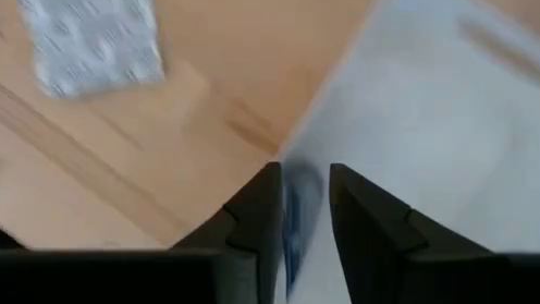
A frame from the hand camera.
How much does the wrist need to advance for the fingertips to be even with the white tray located at (x=474, y=131)? -> 0.120 m ahead.
Does aligning the hand with the white tray located at (x=474, y=131) involve moving right? Answer yes or no. -> yes
